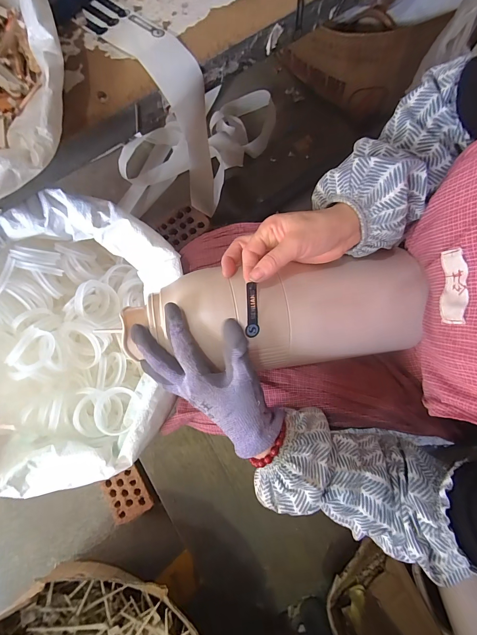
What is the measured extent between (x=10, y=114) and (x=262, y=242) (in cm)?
30.3

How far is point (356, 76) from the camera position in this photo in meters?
0.985

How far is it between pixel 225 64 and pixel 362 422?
0.514 metres

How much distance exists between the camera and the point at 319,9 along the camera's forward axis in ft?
1.350

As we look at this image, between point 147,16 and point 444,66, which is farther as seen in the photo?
point 147,16

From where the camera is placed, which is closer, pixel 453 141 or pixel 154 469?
pixel 453 141

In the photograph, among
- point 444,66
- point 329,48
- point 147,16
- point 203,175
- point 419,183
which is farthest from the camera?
point 329,48

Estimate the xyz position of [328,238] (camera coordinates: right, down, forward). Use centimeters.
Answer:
(8.4, -7.4, 27.5)

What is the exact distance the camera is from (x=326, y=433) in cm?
29.3

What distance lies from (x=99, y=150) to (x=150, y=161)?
816mm

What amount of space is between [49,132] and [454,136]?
15.91 inches

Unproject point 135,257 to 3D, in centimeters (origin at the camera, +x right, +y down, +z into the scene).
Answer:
(-14.9, -8.7, 42.5)

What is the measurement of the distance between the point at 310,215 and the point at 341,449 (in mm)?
234

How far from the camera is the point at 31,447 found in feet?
1.214

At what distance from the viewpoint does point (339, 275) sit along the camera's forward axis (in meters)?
0.330

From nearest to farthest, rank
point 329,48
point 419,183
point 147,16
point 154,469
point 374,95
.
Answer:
point 419,183 < point 147,16 < point 154,469 < point 329,48 < point 374,95

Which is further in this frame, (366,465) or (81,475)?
(81,475)

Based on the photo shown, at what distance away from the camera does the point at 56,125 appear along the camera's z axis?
30.0cm

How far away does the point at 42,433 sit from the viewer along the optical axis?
39.7 centimetres

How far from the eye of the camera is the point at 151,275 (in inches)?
17.20

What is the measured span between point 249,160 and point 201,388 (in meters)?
1.080

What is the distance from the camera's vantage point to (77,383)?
428mm

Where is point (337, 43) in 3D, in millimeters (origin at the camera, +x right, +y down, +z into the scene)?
(300, -830, 895)
